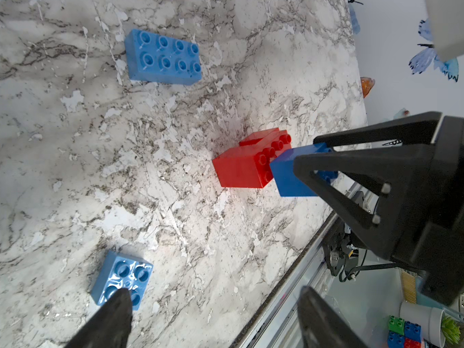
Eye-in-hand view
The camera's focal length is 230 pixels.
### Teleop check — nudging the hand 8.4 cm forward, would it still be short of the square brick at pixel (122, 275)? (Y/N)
N

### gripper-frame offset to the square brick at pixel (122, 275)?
6.5 cm left; 5.5 cm down; 5.4 cm forward

